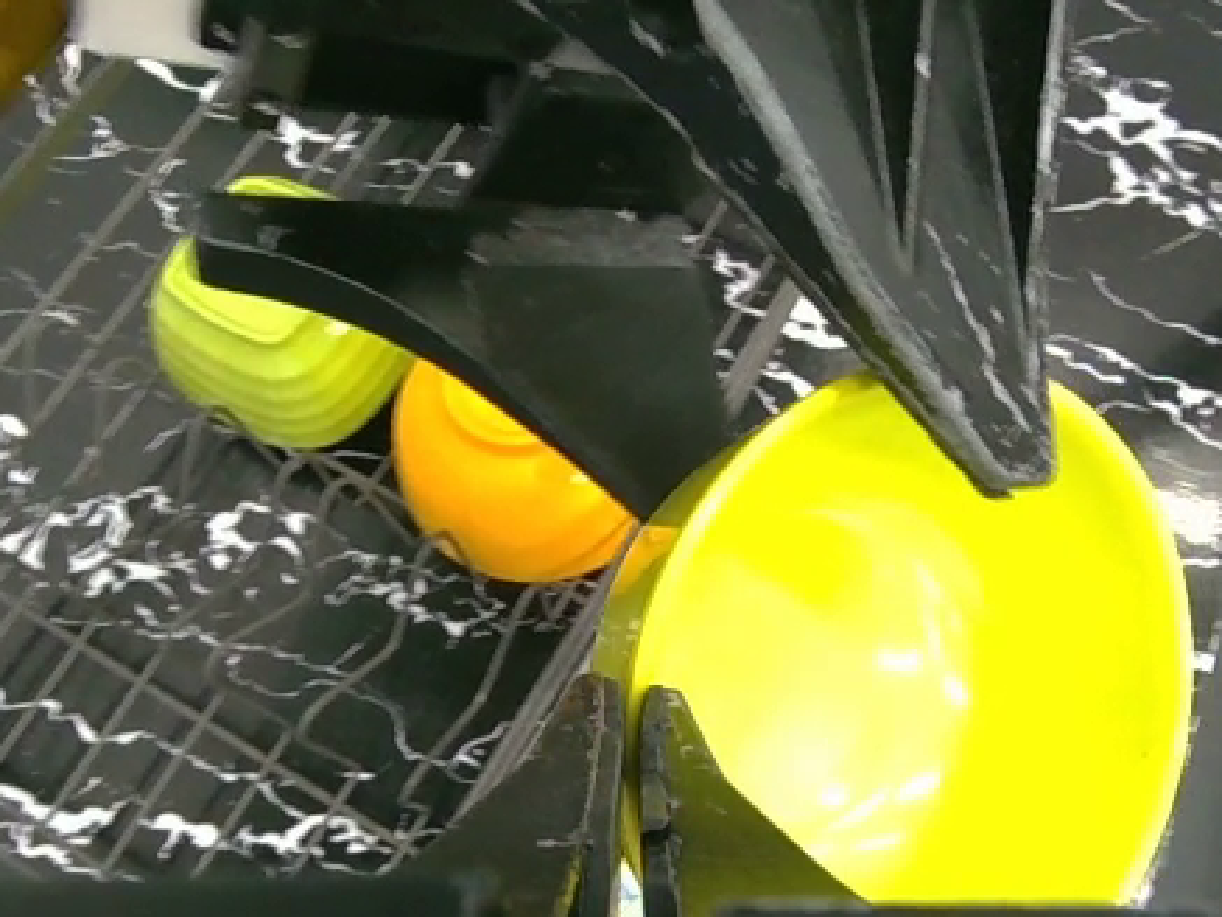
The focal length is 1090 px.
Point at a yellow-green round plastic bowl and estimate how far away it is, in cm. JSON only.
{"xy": [297, 376], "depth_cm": 40.3}
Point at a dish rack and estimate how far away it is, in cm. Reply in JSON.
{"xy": [155, 644], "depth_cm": 43.2}
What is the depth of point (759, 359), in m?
0.462
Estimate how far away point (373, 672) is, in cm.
42.7
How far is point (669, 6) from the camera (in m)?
0.120
